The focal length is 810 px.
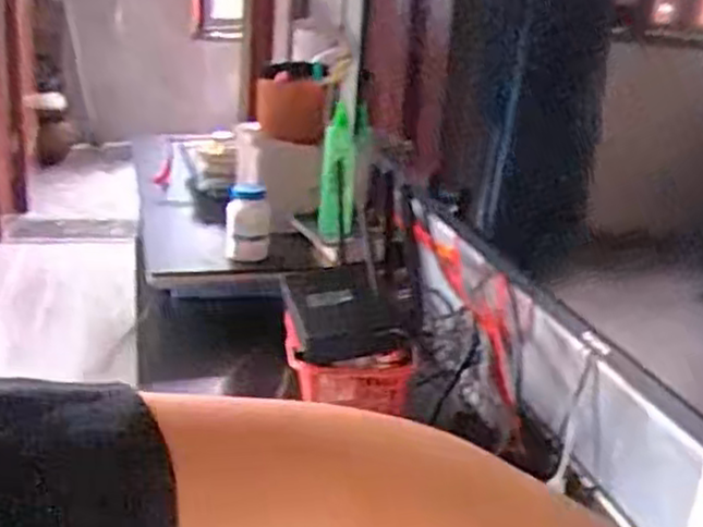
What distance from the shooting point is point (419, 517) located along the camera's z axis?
26.5cm

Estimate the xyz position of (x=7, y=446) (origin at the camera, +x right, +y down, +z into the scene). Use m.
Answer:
(-0.094, 0.050, 0.227)

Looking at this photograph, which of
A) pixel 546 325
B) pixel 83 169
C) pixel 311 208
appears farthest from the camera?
pixel 83 169

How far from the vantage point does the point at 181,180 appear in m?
1.65

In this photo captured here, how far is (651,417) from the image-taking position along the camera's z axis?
0.73 meters

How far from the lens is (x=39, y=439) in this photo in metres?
0.23

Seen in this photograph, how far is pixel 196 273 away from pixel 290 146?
312 mm

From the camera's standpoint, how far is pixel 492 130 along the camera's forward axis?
151.7 centimetres

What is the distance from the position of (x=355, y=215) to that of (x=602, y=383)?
0.63 m

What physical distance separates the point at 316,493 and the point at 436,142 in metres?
1.23

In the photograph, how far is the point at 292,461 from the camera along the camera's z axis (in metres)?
0.26

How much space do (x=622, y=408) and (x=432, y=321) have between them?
0.29 m

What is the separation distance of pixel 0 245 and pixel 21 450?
91.74 inches

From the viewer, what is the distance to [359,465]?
264 mm

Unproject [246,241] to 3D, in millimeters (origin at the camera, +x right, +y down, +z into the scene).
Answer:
(-150, -32, 1177)

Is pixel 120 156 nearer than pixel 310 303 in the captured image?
No

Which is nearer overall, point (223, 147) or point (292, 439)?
point (292, 439)

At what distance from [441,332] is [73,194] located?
1.95 meters

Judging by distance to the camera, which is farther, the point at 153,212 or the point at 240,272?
the point at 153,212

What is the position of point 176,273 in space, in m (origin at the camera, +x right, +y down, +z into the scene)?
(-0.247, 0.015, 1.157)

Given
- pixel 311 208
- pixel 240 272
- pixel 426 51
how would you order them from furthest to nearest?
1. pixel 426 51
2. pixel 311 208
3. pixel 240 272

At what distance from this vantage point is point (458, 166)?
1530mm

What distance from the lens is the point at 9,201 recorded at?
2515 mm
